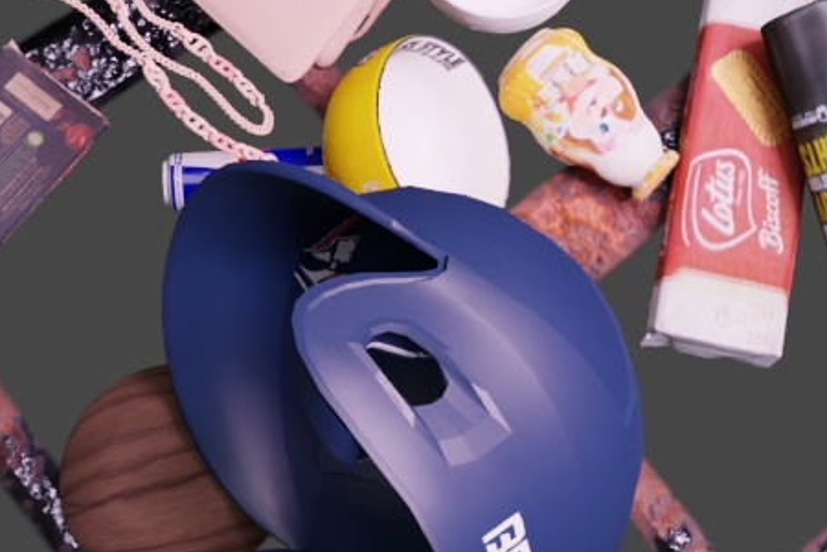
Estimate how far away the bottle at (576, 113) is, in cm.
96.8
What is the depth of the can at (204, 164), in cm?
94.4
